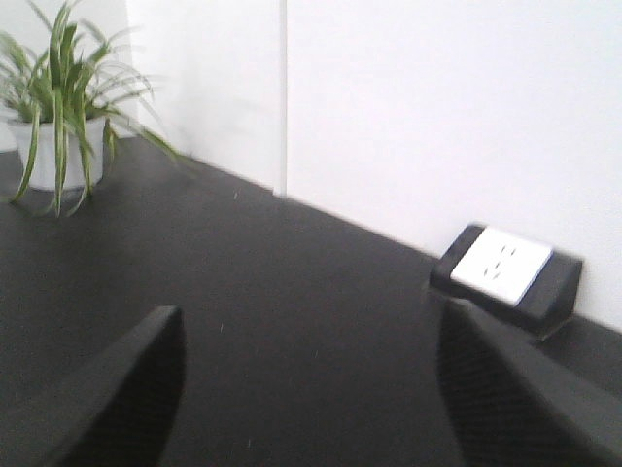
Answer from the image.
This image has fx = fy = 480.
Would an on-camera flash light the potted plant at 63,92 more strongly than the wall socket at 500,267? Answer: no
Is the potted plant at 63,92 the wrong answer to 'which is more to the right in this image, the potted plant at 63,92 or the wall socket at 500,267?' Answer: yes
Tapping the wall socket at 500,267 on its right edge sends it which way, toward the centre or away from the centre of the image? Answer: toward the centre
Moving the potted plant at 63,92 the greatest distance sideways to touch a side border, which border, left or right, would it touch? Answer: right
